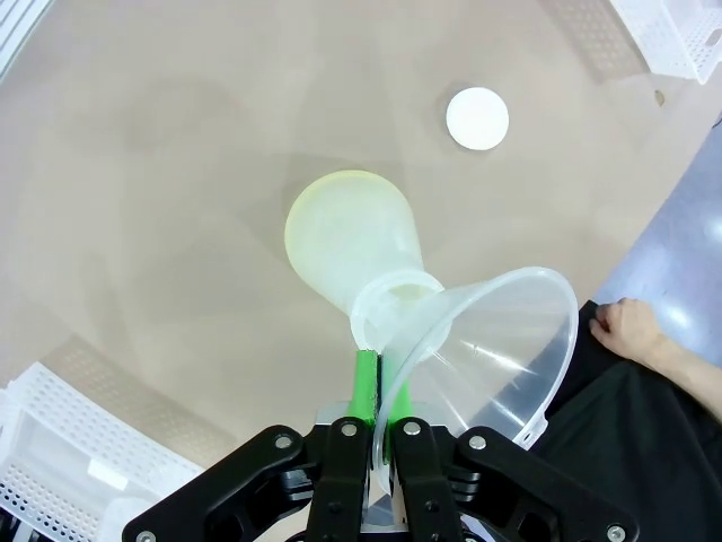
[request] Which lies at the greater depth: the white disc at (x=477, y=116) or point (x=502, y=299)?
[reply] The white disc at (x=477, y=116)
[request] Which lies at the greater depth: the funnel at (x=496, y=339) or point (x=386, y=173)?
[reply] Point (x=386, y=173)
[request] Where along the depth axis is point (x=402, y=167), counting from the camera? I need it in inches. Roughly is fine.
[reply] 13 inches
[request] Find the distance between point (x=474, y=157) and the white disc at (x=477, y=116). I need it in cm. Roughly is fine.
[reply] 4 centimetres
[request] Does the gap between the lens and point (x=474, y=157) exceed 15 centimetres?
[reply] Yes
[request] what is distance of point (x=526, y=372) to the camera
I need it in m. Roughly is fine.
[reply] 0.16 metres
